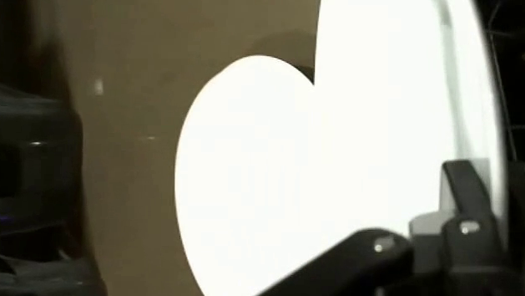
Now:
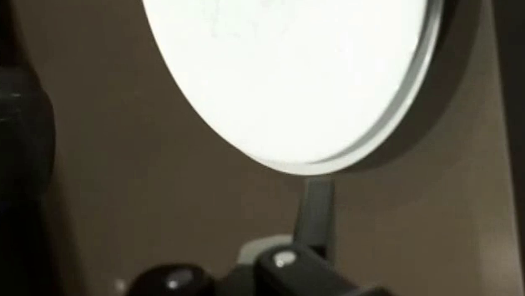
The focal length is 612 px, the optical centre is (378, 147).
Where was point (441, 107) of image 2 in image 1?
out of view
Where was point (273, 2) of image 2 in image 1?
[279, 233]
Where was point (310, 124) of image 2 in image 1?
out of view
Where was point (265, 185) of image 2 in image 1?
out of view
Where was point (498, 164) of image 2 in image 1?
out of view
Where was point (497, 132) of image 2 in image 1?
out of view
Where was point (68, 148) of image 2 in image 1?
out of view
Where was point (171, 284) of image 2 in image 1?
on the gripper
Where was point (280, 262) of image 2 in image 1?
on the gripper
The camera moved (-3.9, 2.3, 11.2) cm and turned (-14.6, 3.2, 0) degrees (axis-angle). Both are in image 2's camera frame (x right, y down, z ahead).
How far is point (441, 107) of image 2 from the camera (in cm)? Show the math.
Match in image 1: out of view, so can't triangulate
Depth by eye ≈ 27.8 cm
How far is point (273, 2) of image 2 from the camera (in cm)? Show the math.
Match in image 1: (279, 233)
Lens distortion: small
Without the rotation = (279, 233) rotated by (14.6, -3.2, 0) degrees = (244, 76)
Shift in y = 76 - 2 = 74 px
Pixels from centre = 76 - 147 = -71 px
Depth = (focal length × move down - pixels from centre × move ahead) / shift = (612 × 2.3 - (-71) × 11.2) / 74 = (1407.6 - (-795.2)) / 74 = 2202.8 / 74 = 29.8 cm
